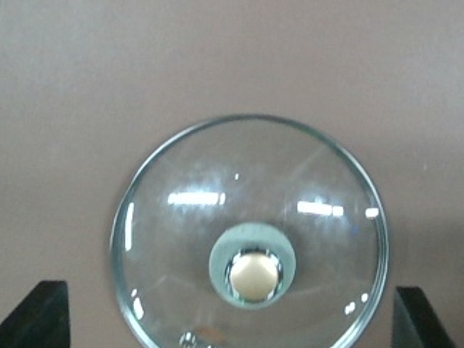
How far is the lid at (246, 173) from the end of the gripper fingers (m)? 0.315 m
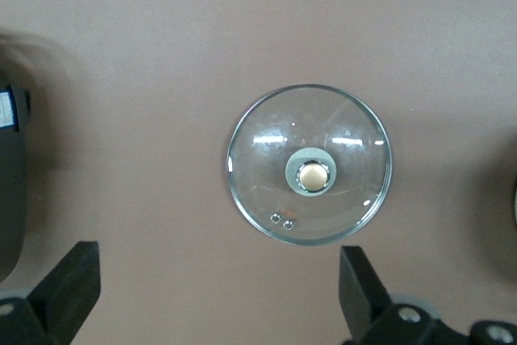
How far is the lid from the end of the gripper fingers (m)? 0.391 m
